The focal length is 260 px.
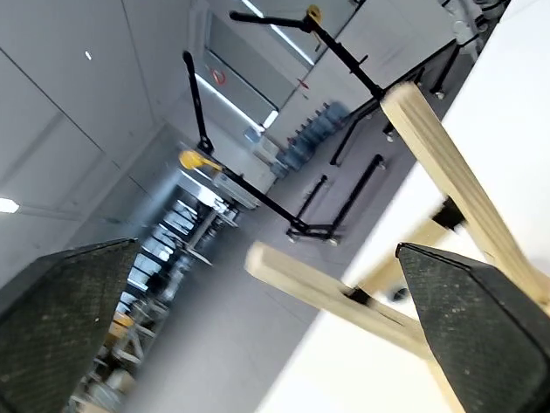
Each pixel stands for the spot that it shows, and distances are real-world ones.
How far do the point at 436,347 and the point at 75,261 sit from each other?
0.326 feet

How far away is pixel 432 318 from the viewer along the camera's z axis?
76mm

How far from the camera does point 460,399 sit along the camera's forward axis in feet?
0.20

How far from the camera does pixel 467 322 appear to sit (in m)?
0.06

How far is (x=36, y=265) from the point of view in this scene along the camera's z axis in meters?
0.06

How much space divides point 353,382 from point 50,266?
0.40 metres

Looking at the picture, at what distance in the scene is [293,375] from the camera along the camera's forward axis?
0.45 metres

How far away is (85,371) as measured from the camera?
6.5cm

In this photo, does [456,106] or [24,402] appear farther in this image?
[456,106]

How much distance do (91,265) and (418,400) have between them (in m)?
0.34

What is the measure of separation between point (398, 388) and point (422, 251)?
308mm

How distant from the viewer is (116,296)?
80 mm

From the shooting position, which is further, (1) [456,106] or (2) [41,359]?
(1) [456,106]

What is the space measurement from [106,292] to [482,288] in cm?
9.7

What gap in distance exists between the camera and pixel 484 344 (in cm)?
5.6

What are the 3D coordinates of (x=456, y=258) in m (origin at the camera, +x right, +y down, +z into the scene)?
(0.048, 0.014, 0.070)

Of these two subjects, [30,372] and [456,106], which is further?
[456,106]

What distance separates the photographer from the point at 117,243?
0.274 feet

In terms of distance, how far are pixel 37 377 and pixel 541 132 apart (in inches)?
20.83

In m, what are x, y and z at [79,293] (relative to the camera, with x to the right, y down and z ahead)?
(-0.049, 0.022, 0.065)

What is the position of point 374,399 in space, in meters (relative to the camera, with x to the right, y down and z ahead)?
(0.123, 0.238, 0.312)
